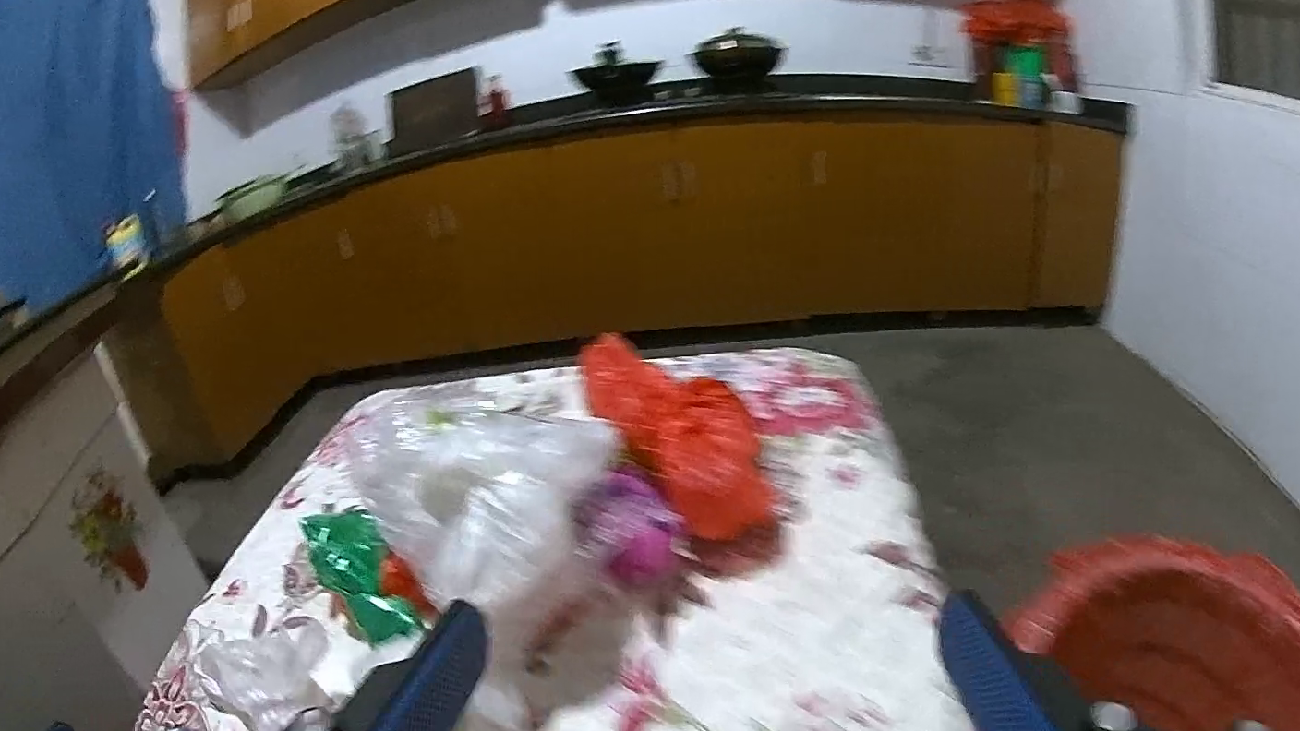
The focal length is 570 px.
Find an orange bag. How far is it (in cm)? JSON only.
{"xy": [698, 456], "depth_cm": 33.0}
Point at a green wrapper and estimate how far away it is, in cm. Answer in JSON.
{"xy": [352, 557], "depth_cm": 29.2}
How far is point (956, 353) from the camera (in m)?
1.652
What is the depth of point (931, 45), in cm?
171.1
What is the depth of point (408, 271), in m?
1.643
